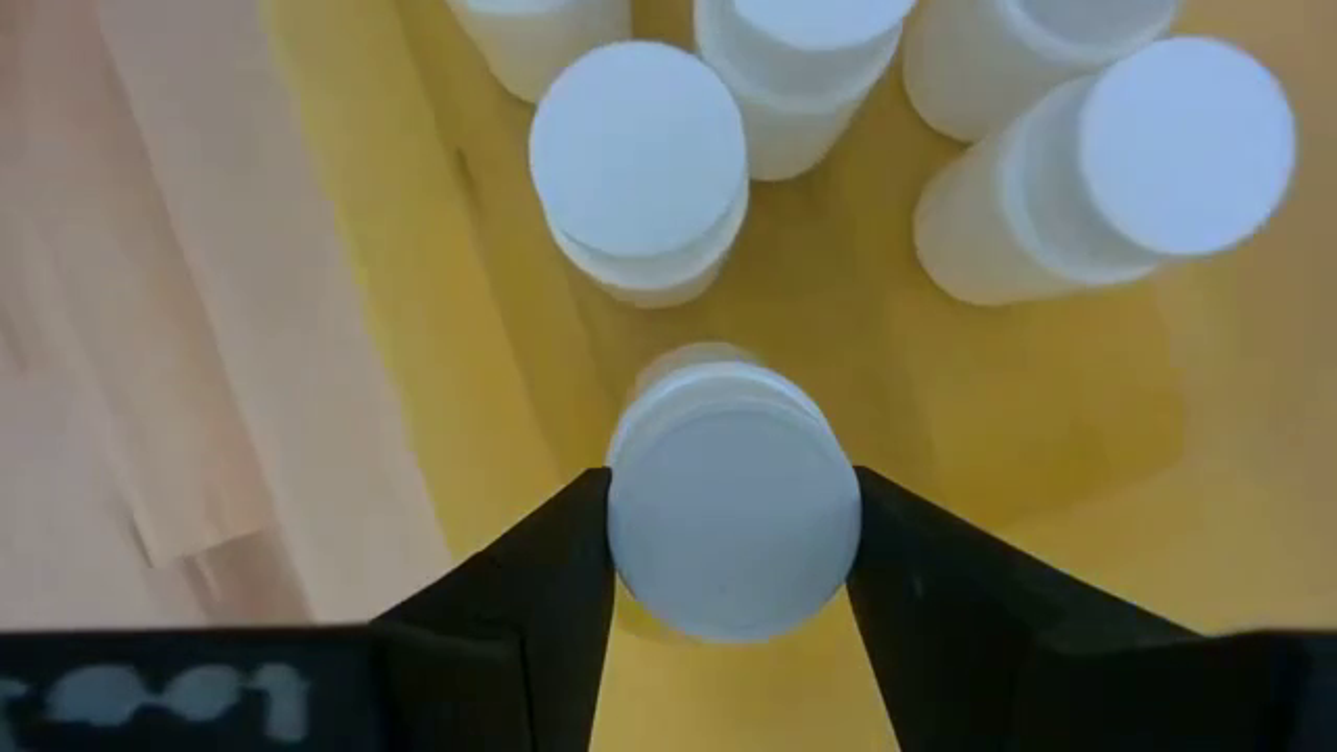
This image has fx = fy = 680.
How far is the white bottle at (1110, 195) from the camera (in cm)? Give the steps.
Real span ≈ 3.6 cm
Edges: (1061, 87), (1146, 274)
Span in pixels = sqrt((1146 - 1061)^2 + (274 - 87)^2) = 205 px
Distance = focal length * real span / span in pixels = 680 * 3.6 / 205 = 11.9 cm
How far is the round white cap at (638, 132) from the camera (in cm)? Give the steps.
Real span ≈ 3.5 cm
Edges: (638, 42), (638, 255)
Span in pixels = 255 - 42 = 213 px
Distance = focal length * real span / span in pixels = 680 * 3.5 / 213 = 11.2 cm
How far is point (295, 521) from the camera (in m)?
0.184
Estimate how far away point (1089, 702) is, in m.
0.050
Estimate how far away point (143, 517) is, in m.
0.184
